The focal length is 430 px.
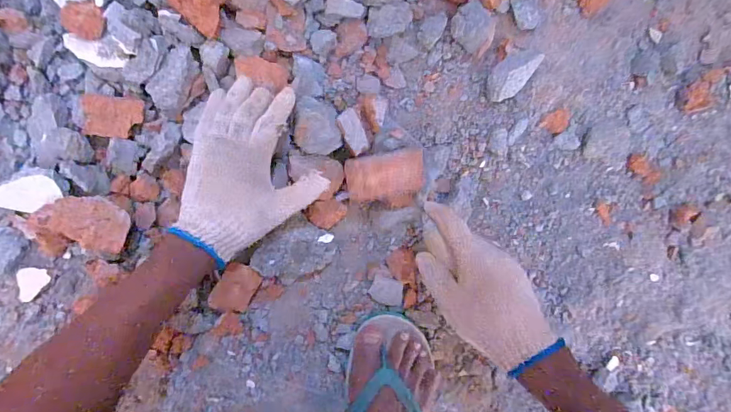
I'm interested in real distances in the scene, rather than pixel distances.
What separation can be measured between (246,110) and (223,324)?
0.808 feet

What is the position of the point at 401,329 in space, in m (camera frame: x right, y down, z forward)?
(0.043, 0.149, 0.522)

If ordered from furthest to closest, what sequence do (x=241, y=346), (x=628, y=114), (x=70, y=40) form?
(x=628, y=114) > (x=241, y=346) > (x=70, y=40)

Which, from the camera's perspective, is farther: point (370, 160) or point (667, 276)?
point (667, 276)

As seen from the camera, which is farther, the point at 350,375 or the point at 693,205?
the point at 693,205

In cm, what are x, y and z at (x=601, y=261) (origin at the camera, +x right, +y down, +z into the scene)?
(32.2, 7.6, 59.9)

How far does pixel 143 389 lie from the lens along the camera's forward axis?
1.576 feet

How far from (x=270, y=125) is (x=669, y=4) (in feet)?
1.85

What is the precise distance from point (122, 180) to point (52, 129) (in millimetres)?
84

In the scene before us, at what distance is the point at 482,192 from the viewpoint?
22.45 inches

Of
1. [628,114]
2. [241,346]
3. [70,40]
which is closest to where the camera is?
[70,40]

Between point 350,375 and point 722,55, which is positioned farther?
point 722,55

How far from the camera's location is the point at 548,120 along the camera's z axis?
58.6cm

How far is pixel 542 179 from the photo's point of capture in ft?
1.94

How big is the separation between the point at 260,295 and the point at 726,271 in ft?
2.15

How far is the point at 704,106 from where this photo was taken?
59.5cm

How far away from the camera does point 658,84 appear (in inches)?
22.86

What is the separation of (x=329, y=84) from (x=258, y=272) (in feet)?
0.77

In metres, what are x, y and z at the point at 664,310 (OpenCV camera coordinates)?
(0.418, 0.146, 0.618)

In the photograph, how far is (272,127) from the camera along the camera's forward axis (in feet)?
1.38

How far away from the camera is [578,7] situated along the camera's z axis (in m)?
0.56

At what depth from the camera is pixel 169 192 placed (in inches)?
18.18

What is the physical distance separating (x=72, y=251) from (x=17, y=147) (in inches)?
4.88
